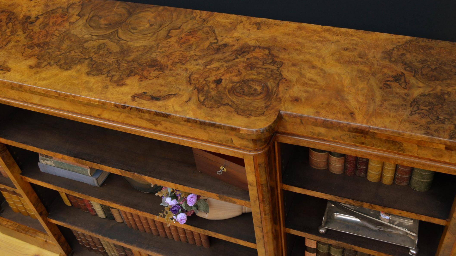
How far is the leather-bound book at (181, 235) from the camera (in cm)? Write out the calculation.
Edges: (179, 227), (185, 242)
True span: about 7.7 cm
Span in pixels = sqrt((185 - 179)^2 + (242 - 227)^2) = 16 px
Focal length: about 420 px
Distance from the camera = focal length * true span / span in pixels = 420 * 7.7 / 16 = 202.1 cm
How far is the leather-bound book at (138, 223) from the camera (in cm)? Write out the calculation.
Edges: (134, 213), (142, 232)
True span: about 9.6 cm
Span in pixels = sqrt((142 - 134)^2 + (232 - 213)^2) = 21 px
Distance from the camera = focal length * true span / span in pixels = 420 * 9.6 / 21 = 192.0 cm
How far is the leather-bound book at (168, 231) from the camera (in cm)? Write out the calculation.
Edges: (165, 223), (170, 238)
True span: about 7.9 cm
Span in pixels = sqrt((170 - 165)^2 + (238 - 223)^2) = 16 px
Distance from the camera = focal length * true span / span in pixels = 420 * 7.9 / 16 = 207.4 cm
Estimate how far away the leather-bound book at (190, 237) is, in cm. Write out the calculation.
Edges: (188, 229), (192, 244)
True span: about 7.2 cm
Span in pixels = sqrt((192 - 188)^2 + (244 - 229)^2) = 16 px
Distance from the camera = focal length * true span / span in pixels = 420 * 7.2 / 16 = 189.0 cm
